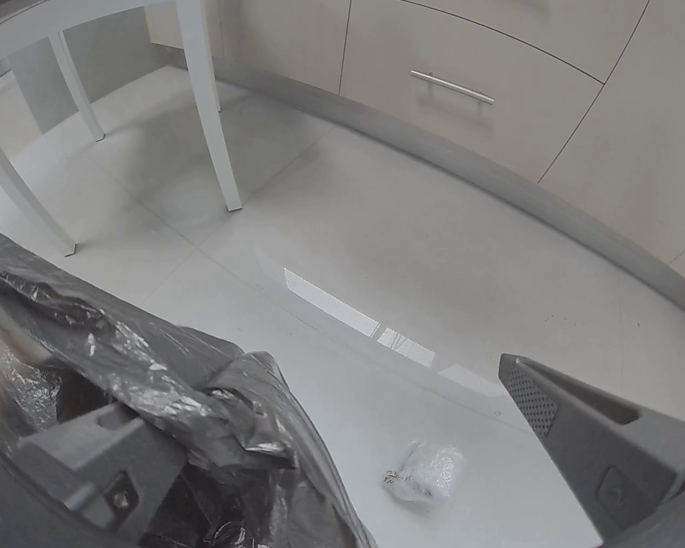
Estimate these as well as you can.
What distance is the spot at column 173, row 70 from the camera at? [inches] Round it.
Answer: 29 inches.
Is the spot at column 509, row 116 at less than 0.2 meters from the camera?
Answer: No
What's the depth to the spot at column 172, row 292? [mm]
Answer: About 391 millimeters from the camera.
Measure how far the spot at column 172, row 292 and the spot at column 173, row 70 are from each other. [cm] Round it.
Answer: I get 89 centimeters.
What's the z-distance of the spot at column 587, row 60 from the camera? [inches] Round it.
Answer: It's roughly 9 inches from the lens.
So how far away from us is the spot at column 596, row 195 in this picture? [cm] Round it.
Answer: It's about 38 centimeters away.
